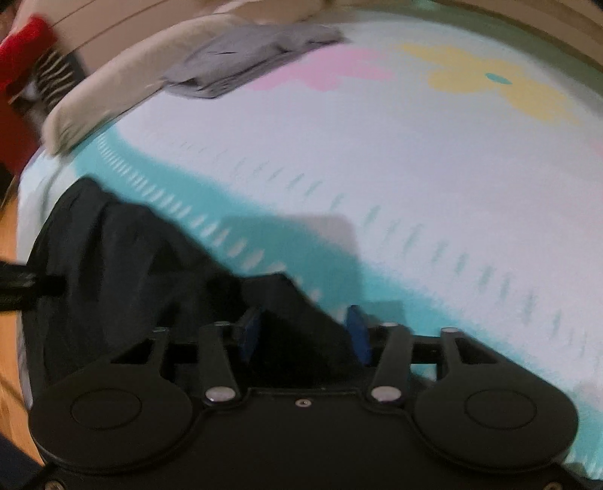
- What's the camera's distance to the bed cover at pixel (414, 169)? Roughly is fine.
- Roughly 0.19 meters.
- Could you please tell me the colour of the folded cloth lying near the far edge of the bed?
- Grey
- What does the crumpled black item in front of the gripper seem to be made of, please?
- It seems to be made of soft fabric.
- From where this photo was taken, how far away is the spot at (427, 372)? Roughly is fine.
- Roughly 0.11 meters.
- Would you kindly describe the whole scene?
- A black robotic gripper is in the foreground, facing a bed with a white and turquoise cover decorated with pink and yellow flowers. A crumpled black cloth lies at the near edge of the bed, and a folded grey cloth rests further back. Some red and striped items can be seen at the upper left.
- Estimate the distance from the camera to the spot at (406, 99). Roughly is fine.
- Roughly 0.25 meters.
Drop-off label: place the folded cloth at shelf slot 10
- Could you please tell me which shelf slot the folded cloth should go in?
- Slot 10
